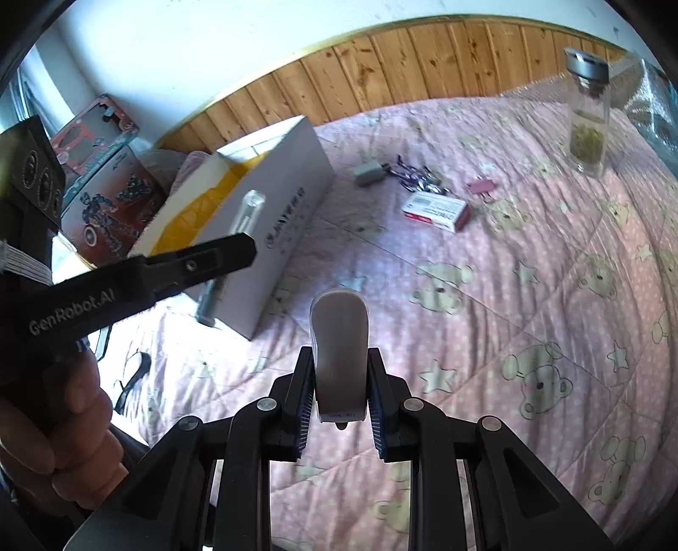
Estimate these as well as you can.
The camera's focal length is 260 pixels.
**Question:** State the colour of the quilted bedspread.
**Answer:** The bedspread is pale pink.

**Question:** Looking at this photo, what's the depth of the rounded pale beige plastic case at (339, 347)?
**Answer:** approx. 3.9in

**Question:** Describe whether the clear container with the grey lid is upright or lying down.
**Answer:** It is standing upright.

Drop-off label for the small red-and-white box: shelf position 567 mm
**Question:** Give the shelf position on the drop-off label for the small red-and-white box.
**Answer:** 567 mm

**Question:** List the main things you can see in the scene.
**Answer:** Gripper, hand, rounded pale object, white box, clear lidded bottle, keys, small red-and-white box, patterned bedspread, wooden headboard.

**Question:** Which is nearer to us in this shot, pixel (161, 202) or pixel (323, 139)?
**Answer:** pixel (323, 139)

